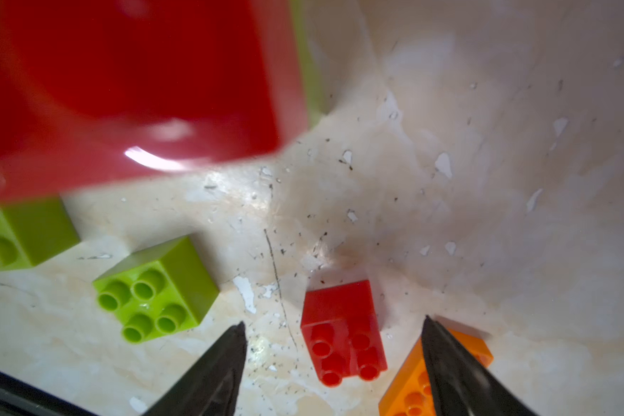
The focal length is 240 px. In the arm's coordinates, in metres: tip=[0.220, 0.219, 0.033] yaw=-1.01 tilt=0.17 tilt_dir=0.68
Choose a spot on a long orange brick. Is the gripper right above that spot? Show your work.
Long orange brick: at (406, 394)
Going straight down, the gripper lands at: (334, 331)
Gap right in the image: about 0.037 m
Gap up in the image: about -0.049 m
Image right, in the arm's axes = (cos(yaw), sin(yaw)) = (cos(-1.01), sin(-1.01)) = (0.532, -0.847)
Image up, in the arm's axes = (-sin(yaw), cos(yaw)) = (0.847, 0.532)
Move = gap right * image right + gap up * image up = 0.037 * (0.532, -0.847) + (-0.049) * (0.847, 0.532) = (-0.022, -0.057) m
New position = tip + move = (0.220, 0.219) + (-0.022, -0.057) = (0.198, 0.162) m
Distance to move = sqrt((-0.022)^2 + (-0.057)^2) = 0.061 m
Lined up (within 0.02 m)? 0.061 >= 0.02, so no
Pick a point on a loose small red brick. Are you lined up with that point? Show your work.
Loose small red brick: at (343, 343)
Going straight down, the gripper lands at: (334, 331)
Gap right in the image: about 0.003 m
Gap up in the image: about -0.006 m
Image right, in the arm's axes = (cos(yaw), sin(yaw)) = (cos(-1.01), sin(-1.01)) = (0.532, -0.847)
Image up, in the arm's axes = (-sin(yaw), cos(yaw)) = (0.847, 0.532)
Move = gap right * image right + gap up * image up = 0.003 * (0.532, -0.847) + (-0.006) * (0.847, 0.532) = (-0.003, -0.006) m
New position = tip + move = (0.220, 0.219) + (-0.003, -0.006) = (0.217, 0.213) m
Distance to move = sqrt((-0.003)^2 + (-0.006)^2) = 0.007 m
Lined up (within 0.02 m)? 0.007 < 0.02, so yes
